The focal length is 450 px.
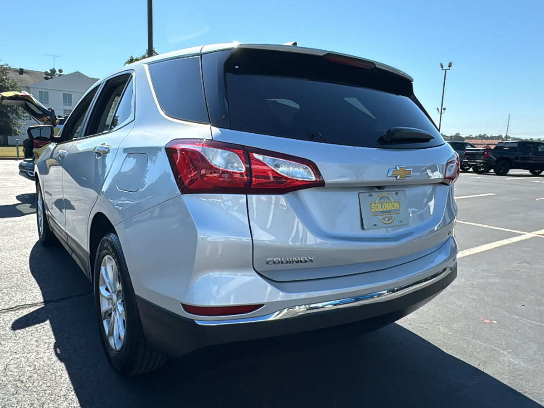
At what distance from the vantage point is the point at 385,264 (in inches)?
83.4

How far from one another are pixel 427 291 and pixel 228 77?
1445mm

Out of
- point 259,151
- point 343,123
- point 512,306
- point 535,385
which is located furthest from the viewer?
point 512,306

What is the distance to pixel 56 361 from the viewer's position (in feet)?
8.20

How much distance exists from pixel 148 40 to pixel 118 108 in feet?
42.9

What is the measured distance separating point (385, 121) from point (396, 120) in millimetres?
118

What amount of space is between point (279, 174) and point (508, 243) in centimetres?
523

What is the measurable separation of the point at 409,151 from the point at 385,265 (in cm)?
58

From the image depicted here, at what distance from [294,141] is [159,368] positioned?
59.3 inches

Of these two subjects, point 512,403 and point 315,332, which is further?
point 512,403

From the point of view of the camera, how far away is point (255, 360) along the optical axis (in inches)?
103

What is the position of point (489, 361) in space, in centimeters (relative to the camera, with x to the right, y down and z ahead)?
(130, 94, 277)

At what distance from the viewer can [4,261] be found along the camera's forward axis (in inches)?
171

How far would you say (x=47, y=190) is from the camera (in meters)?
4.30

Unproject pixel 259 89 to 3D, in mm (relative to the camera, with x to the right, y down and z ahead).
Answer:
(-56, -519, 2026)

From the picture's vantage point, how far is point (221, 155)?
177cm

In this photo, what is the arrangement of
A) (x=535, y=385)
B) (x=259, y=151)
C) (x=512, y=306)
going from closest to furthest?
(x=259, y=151), (x=535, y=385), (x=512, y=306)

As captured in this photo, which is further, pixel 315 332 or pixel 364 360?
pixel 364 360

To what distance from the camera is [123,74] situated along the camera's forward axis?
9.62 feet

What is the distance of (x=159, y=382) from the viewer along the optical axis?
2.34m

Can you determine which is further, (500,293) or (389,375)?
(500,293)

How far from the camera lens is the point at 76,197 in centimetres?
305

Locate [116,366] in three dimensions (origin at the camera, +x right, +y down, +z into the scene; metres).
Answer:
(-0.82, 0.86, 2.30)
